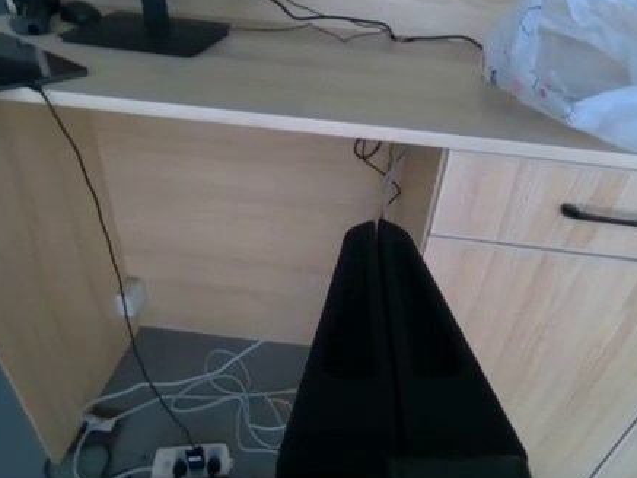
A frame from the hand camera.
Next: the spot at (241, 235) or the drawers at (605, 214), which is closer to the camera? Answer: drawers at (605, 214)
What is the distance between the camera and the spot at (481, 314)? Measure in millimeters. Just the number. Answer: 762
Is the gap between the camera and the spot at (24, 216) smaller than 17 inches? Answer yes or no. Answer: no
